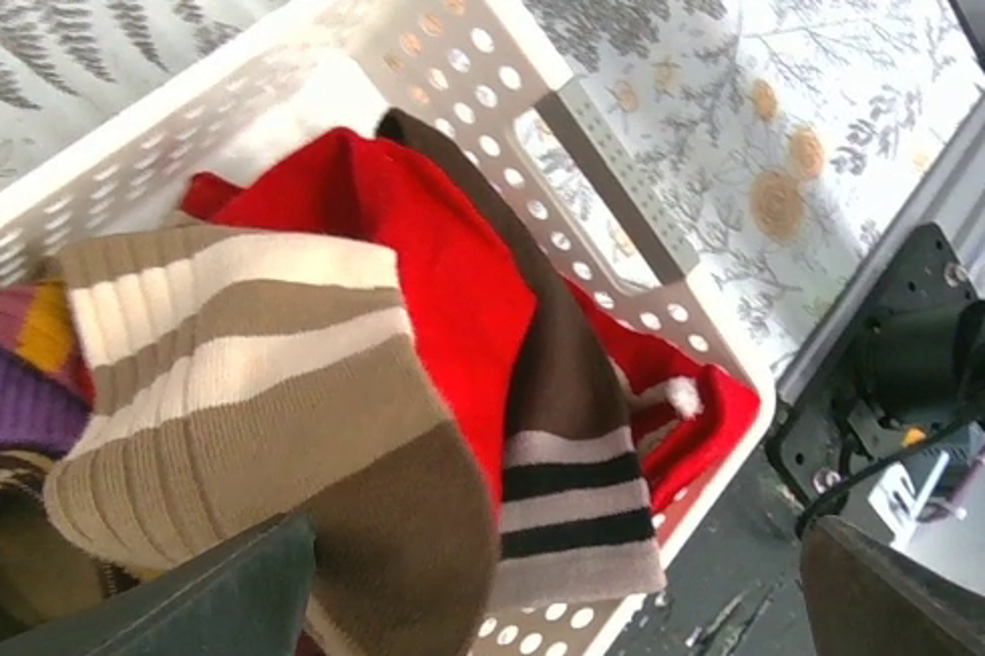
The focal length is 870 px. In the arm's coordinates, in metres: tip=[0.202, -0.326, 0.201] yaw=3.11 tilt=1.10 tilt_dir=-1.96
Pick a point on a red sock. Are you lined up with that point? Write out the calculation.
Red sock: at (356, 188)
Where the gripper would land if lowered vertically: (264, 522)
Error right in the image: about -0.002 m
Error up in the image: about 0.093 m
Image right, in the arm's axes = (cos(yaw), sin(yaw)) = (cos(3.11), sin(3.11)) = (-1.000, 0.032)
Image up, in the arm's axes = (-sin(yaw), cos(yaw)) = (-0.032, -1.000)
Move = error right * image right + error up * image up = -0.002 * (-1.000, 0.032) + 0.093 * (-0.032, -1.000) = (-0.001, -0.093) m
New position = tip + move = (0.202, -0.326) + (-0.001, -0.093) = (0.201, -0.419) m
Distance to move = sqrt((-0.001)^2 + (-0.093)^2) = 0.093 m
Lined up (within 0.02 m)? 0.093 >= 0.02, so no
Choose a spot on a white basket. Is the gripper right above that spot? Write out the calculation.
White basket: at (409, 33)
Where the gripper would land if lowered vertically: (264, 522)
Error right in the image: about 0.030 m
Error up in the image: about 0.170 m
Image right, in the arm's axes = (cos(yaw), sin(yaw)) = (cos(3.11), sin(3.11)) = (-1.000, 0.032)
Image up, in the arm's axes = (-sin(yaw), cos(yaw)) = (-0.032, -1.000)
Move = error right * image right + error up * image up = 0.030 * (-1.000, 0.032) + 0.170 * (-0.032, -1.000) = (-0.035, -0.169) m
New position = tip + move = (0.202, -0.326) + (-0.035, -0.169) = (0.167, -0.495) m
Distance to move = sqrt((-0.035)^2 + (-0.169)^2) = 0.173 m
Lined up (within 0.02 m)? 0.173 >= 0.02, so no
